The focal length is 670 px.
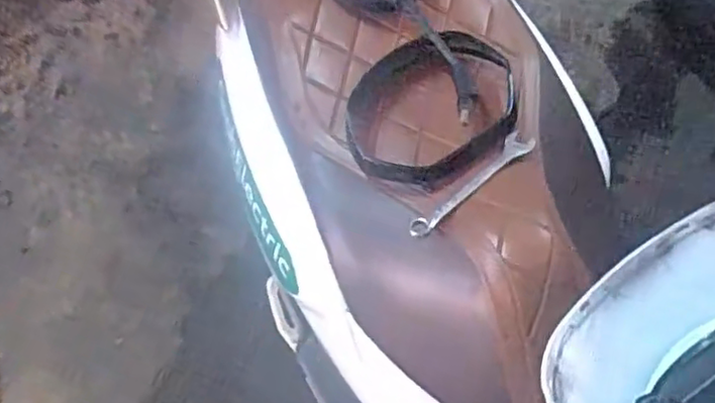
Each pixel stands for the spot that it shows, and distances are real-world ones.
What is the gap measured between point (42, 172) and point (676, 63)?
4.890ft

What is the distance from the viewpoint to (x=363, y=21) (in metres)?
0.746

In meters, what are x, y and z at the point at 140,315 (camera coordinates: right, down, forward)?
(-0.458, 0.242, 1.429)

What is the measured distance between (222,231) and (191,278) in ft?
0.393

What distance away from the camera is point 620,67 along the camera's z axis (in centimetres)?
166.3

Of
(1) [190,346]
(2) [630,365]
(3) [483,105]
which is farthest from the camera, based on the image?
(1) [190,346]

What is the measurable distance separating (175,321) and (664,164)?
116.3 cm

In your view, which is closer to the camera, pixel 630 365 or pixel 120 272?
pixel 630 365

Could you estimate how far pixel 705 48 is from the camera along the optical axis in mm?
1448

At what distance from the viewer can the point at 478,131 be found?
0.702 m

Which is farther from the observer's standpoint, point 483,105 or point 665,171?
point 665,171

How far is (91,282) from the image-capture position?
146.1 centimetres

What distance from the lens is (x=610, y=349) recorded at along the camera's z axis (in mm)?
467

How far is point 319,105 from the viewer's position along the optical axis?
732mm

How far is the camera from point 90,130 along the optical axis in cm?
165.9

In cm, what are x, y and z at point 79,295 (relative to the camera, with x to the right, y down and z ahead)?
(-59.7, 20.2, 145.4)

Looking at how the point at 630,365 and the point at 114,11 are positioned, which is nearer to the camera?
the point at 630,365

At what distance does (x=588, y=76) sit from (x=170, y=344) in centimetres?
117.2

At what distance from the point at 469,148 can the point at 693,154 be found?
1057 millimetres

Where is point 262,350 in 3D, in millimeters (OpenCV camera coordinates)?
(-194, 304, 1368)

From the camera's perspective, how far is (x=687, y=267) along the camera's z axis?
0.458 meters

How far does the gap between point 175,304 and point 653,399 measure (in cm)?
114.1

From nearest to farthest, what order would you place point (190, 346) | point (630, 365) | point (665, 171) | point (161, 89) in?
point (630, 365) < point (190, 346) < point (665, 171) < point (161, 89)
